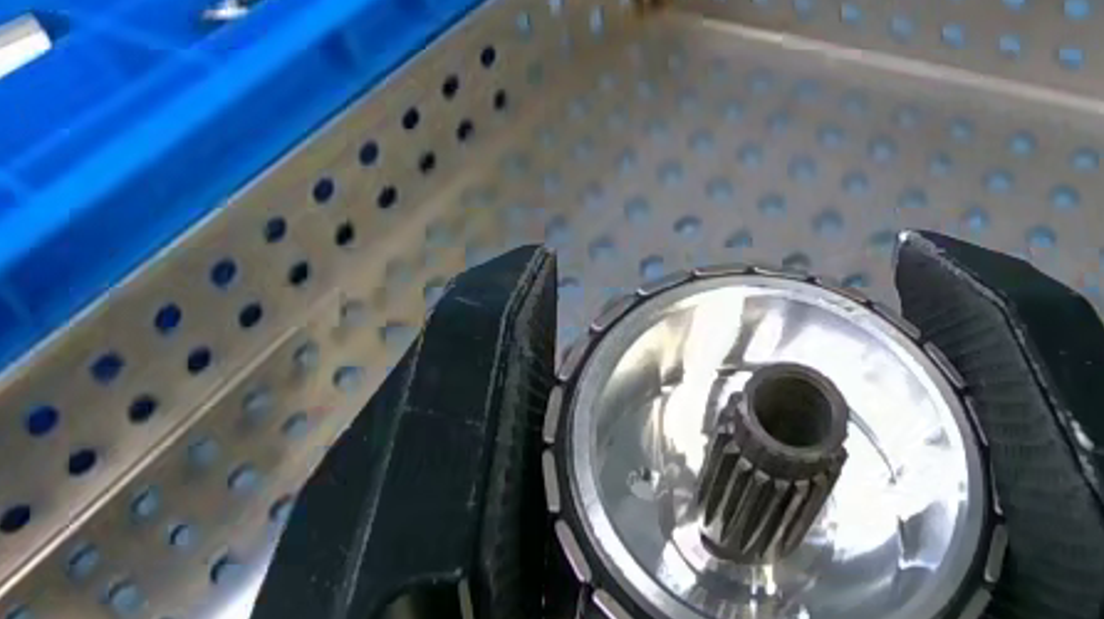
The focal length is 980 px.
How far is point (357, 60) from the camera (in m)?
0.239
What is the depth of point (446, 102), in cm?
25.6
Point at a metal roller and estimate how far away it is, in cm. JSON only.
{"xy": [776, 466], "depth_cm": 6.8}
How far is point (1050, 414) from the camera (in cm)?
6.8
